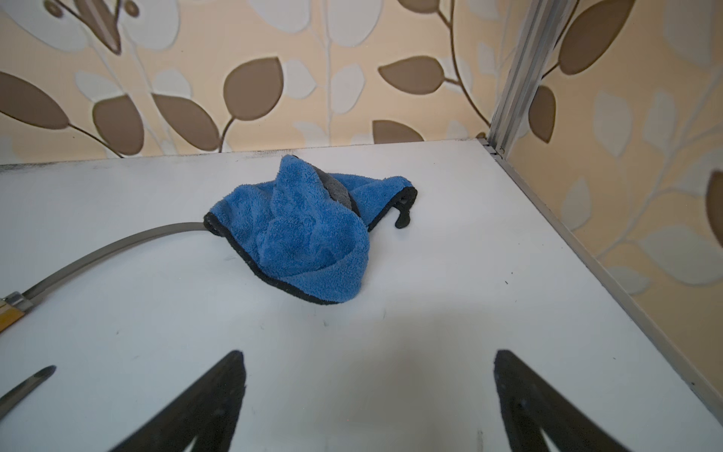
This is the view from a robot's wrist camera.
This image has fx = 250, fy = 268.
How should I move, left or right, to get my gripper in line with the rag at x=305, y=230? Left, as far as I can tell.
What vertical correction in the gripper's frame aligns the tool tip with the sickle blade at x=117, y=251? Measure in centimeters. Go 6.4 centimeters down.
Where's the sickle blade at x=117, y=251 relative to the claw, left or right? Looks like left.
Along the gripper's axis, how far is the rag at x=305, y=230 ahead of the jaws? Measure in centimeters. About 15.7 centimeters, forward only.
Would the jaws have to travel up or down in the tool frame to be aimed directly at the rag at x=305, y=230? Go down.
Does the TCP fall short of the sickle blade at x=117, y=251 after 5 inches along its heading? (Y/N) Y
